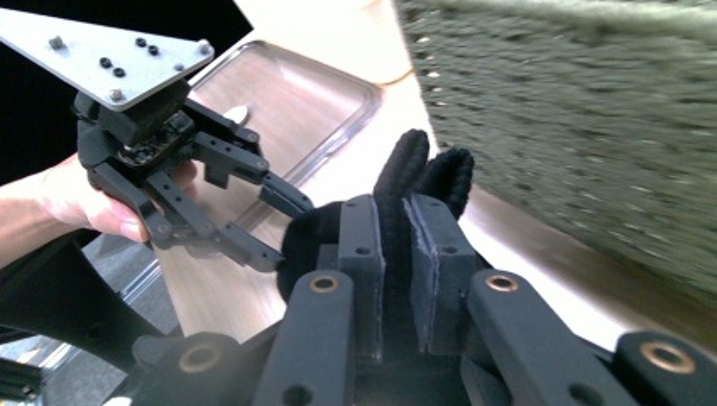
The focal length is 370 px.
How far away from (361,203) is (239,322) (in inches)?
6.81

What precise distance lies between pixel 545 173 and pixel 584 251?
0.151 feet

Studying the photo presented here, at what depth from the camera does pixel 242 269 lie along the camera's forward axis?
0.852ft

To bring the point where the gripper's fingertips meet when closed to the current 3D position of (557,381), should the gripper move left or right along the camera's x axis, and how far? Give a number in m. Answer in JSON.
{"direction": "right", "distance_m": 0.018}

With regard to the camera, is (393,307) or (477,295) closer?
(477,295)

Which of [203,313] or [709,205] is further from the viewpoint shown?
[203,313]

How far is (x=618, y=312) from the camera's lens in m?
0.157

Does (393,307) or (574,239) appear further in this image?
(574,239)

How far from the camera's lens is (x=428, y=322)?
7.8 cm

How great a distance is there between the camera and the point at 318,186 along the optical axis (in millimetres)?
280

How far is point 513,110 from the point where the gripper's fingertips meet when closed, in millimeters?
82

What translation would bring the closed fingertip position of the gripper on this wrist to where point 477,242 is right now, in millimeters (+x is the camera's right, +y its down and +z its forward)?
(57, 16, 88)

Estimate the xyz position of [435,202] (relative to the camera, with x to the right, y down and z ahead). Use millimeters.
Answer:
(21, 0, 98)

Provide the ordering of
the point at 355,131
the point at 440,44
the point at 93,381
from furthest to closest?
the point at 93,381
the point at 355,131
the point at 440,44

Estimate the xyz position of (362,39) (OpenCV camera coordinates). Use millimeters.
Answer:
(4, -126, 286)

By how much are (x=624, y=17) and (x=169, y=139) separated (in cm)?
21.6

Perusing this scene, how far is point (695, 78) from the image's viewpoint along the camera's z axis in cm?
9.3

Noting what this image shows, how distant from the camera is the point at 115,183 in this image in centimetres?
19.5

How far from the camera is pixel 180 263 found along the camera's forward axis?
0.290 meters

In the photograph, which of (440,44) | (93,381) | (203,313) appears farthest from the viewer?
(93,381)

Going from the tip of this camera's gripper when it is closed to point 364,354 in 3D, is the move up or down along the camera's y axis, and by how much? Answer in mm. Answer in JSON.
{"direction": "down", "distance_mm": 26}

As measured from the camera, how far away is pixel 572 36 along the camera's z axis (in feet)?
0.359

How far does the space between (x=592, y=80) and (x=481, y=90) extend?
5.0 cm

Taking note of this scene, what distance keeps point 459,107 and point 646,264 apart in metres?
0.106

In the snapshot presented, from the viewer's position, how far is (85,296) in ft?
1.330

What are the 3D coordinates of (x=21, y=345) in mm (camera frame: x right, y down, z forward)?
(-1198, 514, 1301)

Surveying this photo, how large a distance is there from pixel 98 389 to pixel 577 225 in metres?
1.420
